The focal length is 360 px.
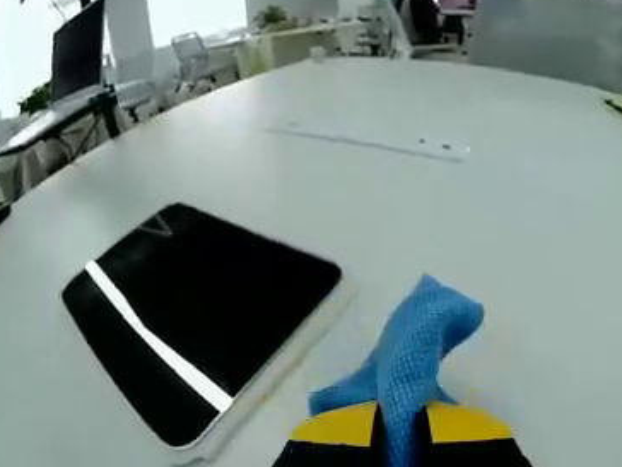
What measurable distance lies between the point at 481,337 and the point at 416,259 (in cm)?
7.9

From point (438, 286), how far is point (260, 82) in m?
0.887

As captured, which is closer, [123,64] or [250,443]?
[250,443]

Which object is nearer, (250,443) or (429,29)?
(250,443)

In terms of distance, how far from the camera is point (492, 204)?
0.279 m

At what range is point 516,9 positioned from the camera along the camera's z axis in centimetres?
71.2

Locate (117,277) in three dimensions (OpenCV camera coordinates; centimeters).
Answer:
(-17.0, 3.6, 27.9)

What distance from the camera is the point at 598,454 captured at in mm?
103

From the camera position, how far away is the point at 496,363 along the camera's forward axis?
0.162 metres

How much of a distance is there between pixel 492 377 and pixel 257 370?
0.408ft

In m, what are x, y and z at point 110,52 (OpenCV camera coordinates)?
(-2.777, -2.337, 3.801)

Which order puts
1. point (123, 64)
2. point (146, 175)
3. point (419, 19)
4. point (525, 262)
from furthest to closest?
point (123, 64), point (419, 19), point (146, 175), point (525, 262)

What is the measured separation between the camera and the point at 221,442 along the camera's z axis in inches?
6.13

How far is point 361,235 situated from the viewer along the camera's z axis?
27.5cm

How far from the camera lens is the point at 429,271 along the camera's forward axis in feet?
0.753

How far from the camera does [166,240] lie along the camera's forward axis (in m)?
0.311

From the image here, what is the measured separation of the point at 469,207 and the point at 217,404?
0.242 meters

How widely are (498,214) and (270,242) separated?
0.606 ft

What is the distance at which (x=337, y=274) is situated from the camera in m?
0.234

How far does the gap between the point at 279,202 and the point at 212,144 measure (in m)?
0.246

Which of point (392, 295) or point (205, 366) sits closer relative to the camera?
point (205, 366)

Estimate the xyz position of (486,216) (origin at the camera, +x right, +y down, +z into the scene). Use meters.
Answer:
(0.141, -0.015, 0.268)

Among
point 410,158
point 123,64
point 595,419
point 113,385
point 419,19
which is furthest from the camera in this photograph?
point 123,64
